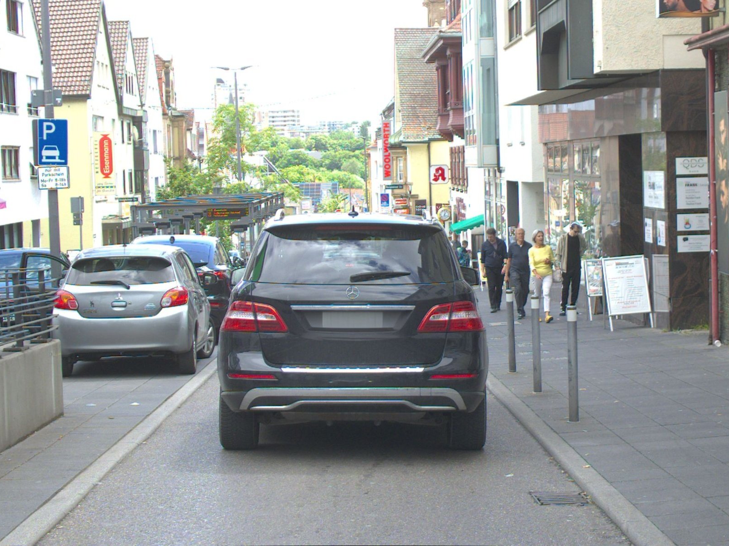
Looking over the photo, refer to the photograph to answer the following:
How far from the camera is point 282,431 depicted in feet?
36.8

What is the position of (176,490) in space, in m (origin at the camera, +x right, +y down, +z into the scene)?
(-1.15, 1.33, 9.57)

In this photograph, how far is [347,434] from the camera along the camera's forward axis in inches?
490

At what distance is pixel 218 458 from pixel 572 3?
1438cm

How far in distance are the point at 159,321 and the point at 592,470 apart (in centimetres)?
792

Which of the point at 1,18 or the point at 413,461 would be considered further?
the point at 1,18

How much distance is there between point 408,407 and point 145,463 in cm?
195

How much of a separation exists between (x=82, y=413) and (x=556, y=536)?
6.74 m

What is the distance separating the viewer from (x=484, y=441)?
431 inches

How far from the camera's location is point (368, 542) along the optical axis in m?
7.92

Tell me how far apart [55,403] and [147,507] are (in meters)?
3.78

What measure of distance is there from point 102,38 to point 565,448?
218 feet

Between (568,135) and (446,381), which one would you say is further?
(568,135)

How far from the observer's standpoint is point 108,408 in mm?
14162

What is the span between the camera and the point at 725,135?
60.7 ft

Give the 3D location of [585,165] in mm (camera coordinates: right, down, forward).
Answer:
(4390, -2122, 30974)

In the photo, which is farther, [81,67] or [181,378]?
[81,67]

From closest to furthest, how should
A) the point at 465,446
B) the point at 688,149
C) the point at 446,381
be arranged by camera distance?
the point at 446,381, the point at 465,446, the point at 688,149

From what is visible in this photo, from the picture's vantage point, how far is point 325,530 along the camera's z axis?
8.32 meters

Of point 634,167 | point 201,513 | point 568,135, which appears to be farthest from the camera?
point 568,135

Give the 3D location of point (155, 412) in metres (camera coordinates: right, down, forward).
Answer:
(-1.84, 1.22, 13.72)

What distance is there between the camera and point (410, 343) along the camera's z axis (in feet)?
34.2

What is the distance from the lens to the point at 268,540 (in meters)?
8.04
